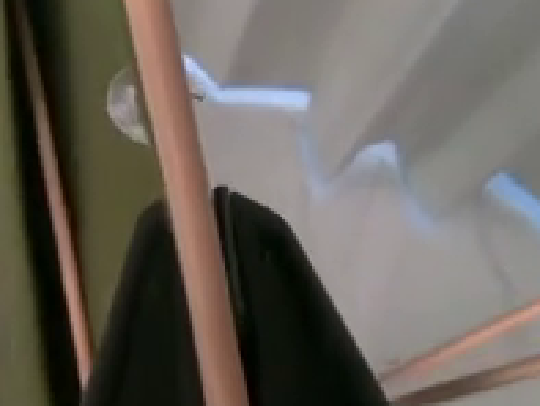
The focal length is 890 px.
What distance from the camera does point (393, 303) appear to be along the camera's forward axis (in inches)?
48.99

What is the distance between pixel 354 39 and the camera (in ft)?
3.672

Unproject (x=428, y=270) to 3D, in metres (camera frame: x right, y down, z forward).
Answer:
(0.214, 0.095, 1.280)

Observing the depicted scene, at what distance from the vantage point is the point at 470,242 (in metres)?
1.313

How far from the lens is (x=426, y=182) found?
1.277 meters

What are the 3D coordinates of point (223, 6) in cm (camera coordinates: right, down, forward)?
(-6.4, -24.9, 114.6)

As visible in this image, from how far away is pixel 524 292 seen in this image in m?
1.312

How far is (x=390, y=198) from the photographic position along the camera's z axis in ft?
4.279

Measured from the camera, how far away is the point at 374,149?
1318mm

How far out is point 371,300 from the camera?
4.057 feet

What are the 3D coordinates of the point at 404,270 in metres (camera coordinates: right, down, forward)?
(0.179, 0.094, 1.269)

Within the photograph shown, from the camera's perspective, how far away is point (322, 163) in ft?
4.185
